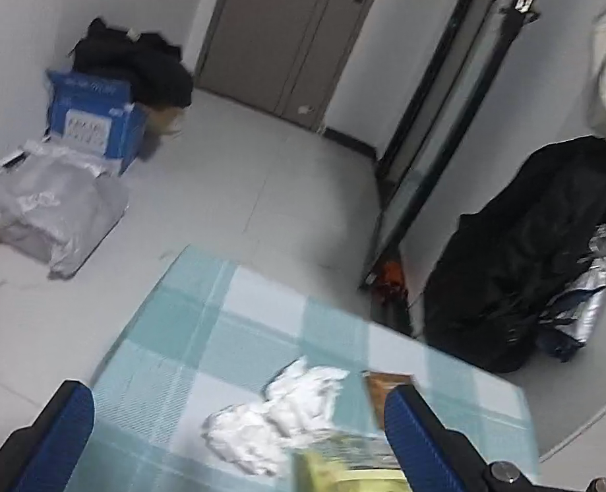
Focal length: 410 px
viewer distance to the tissue at (277, 415)	26.5 centimeters
lens-to-point (22, 129) distance	92.8 centimeters
real distance the tissue at (277, 415) to point (520, 382)	52.7 centimeters
